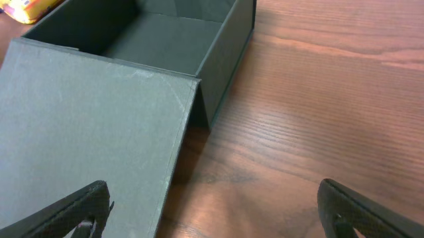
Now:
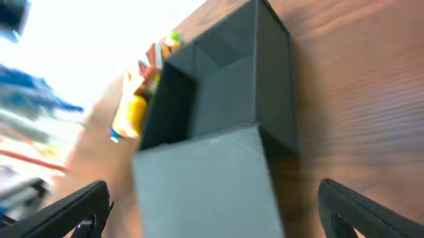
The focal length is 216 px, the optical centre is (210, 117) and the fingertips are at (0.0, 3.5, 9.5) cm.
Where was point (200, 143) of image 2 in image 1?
[123, 67]
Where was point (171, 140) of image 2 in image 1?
[85, 49]
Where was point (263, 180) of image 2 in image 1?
[176, 135]
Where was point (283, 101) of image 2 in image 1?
[223, 78]
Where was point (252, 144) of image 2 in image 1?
[184, 96]
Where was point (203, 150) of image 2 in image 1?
[123, 76]
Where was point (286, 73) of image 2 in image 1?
[236, 56]
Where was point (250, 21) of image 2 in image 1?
out of view
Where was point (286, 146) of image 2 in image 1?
[207, 117]
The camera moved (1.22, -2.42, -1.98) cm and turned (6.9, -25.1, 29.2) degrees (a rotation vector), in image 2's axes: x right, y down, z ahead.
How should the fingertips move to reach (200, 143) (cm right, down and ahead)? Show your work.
Match in image 1: (123, 67)
Lens distortion: small
Without the rotation = (123, 67) rotated by (-6.9, 25.1, -29.2) degrees = (213, 118)
Shift in y = 118 - 143 = -25 px
Pixels from centre = 118 - 117 = 1 px
Depth = (focal length · move down - pixels from centre · move ahead) / shift = (216 · (-2.42) - 1 · (-1.98)) / (-25) = (-522.72 - (-1.98)) / (-25) = -520.74 / (-25) = 20.8 cm
Right of the camera = (x - centre x) · depth / focal length = (200 - 210) · 20.8 / 216 = -1.0 cm
Down from the camera = (y - centre y) · depth / focal length = (143 - 117) · 20.8 / 216 = 2.5 cm
Offset = (right, down, depth) - fingertips = (-1.0, 2.5, 20.8) - (0.0, 3.5, 9.5) = (-1.0, -1.0, 11.3) cm
Between the fingers? no
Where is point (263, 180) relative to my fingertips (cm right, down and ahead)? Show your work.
Match in image 1: (176, 135)
Lens distortion: small
Without the rotation = (176, 135) rotated by (-6.9, 25.1, -29.2) degrees = (290, 152)
Shift in y = 152 - 180 = -28 px
Pixels from centre = 152 - 117 = 35 px
Depth = (focal length · move down - pixels from centre · move ahead) / shift = (216 · (-2.42) - 35 · (-1.98)) / (-28) = (-522.72 - (-69.3)) / (-28) = -453.42 / (-28) = 16.2 cm
Right of the camera = (x - centre x) · depth / focal length = (263 - 210) · 16.2 / 216 = 4.0 cm
Down from the camera = (y - centre y) · depth / focal length = (180 - 117) · 16.2 / 216 = 4.7 cm
Offset = (right, down, depth) - fingertips = (4.0, 4.7, 16.2) - (0.0, 3.5, 9.5) = (4.0, 1.2, 6.7) cm
Between the fingers? no
